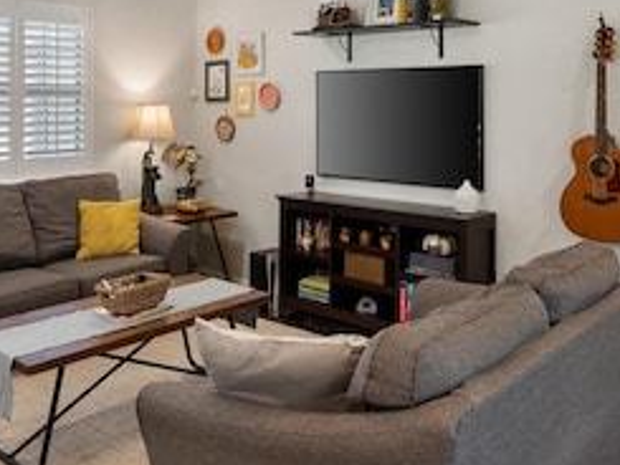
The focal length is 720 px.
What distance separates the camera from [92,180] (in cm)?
490

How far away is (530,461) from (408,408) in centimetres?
48

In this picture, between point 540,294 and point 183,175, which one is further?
point 183,175

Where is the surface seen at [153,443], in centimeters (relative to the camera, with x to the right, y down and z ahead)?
(-44, 57, 211)

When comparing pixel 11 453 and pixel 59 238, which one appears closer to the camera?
pixel 11 453

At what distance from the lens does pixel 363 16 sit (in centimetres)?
454

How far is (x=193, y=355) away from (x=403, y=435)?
257 centimetres

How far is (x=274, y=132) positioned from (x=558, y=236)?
2184 millimetres

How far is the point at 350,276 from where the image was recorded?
4512 mm

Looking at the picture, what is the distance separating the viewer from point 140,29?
5289mm

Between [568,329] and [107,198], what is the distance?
11.6 ft

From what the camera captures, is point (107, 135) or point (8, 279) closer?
point (8, 279)

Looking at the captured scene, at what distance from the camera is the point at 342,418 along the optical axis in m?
1.77

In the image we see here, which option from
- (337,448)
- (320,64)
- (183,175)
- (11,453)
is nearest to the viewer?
(337,448)

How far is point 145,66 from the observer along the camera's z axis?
5.37 metres

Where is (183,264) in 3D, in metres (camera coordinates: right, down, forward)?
(-0.82, 0.18, 4.71)

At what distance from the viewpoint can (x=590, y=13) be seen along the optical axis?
362 centimetres

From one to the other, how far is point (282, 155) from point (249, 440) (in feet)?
11.4

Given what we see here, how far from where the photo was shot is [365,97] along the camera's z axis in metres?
4.54

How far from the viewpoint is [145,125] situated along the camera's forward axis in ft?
17.0

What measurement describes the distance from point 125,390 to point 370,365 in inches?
88.6

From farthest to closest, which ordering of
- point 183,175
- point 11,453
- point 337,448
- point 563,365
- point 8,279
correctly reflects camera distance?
point 183,175, point 8,279, point 11,453, point 563,365, point 337,448

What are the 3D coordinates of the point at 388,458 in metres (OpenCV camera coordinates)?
(0.17, 0.47, 1.64)
